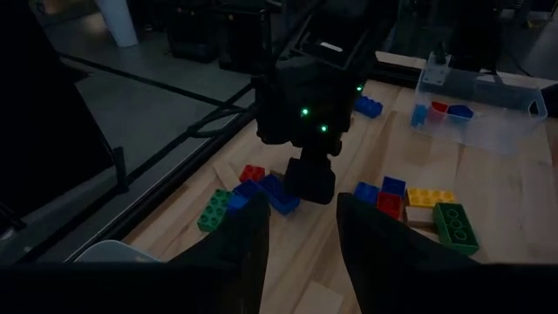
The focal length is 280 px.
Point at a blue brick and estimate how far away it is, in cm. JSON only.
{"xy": [283, 201], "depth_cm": 40.0}
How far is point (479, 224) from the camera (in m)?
0.389
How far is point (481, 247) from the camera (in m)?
0.362
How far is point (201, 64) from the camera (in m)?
2.785
